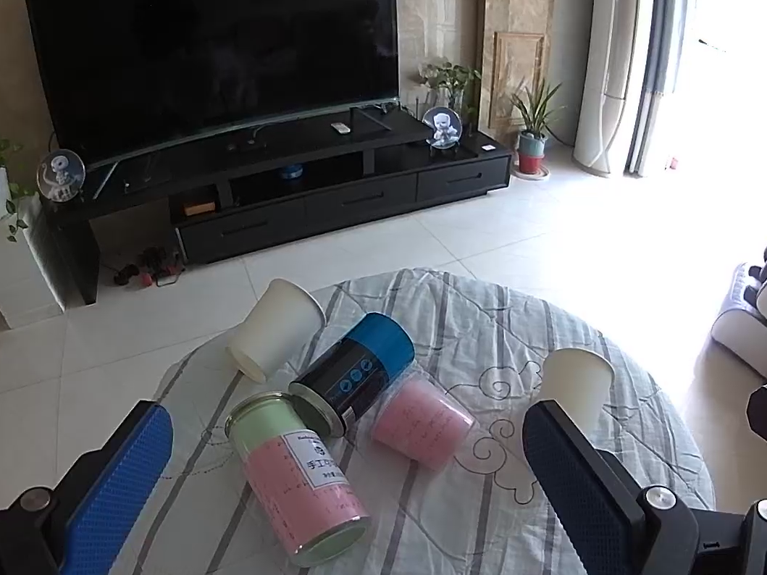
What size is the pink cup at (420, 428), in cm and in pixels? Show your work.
Physical span ≈ 6.1 cm
Edge pixels: (403, 453), (445, 392)
Span in the image = sqrt((445 - 403)^2 + (453 - 392)^2) = 74 px
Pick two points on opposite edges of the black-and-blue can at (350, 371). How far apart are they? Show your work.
Physical span ≈ 6.0 cm
Edge pixels: (329, 348), (376, 399)
Span in the image = sqrt((376 - 329)^2 + (399 - 348)^2) = 69 px
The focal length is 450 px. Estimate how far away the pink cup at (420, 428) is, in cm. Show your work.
Depth = focal length * physical span / span in the image = 450 * 6.1 / 74 = 37.1 cm
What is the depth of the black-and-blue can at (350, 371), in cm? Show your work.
Depth = focal length * physical span / span in the image = 450 * 6.0 / 69 = 39.1 cm
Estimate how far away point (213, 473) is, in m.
0.357
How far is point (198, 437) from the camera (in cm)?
38.7
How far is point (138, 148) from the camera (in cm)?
158.1
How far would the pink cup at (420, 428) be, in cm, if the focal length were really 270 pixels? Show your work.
Depth = focal length * physical span / span in the image = 270 * 6.1 / 74 = 22.3 cm
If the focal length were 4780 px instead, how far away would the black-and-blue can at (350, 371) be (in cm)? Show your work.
Depth = focal length * physical span / span in the image = 4780 * 6.0 / 69 = 415.7 cm
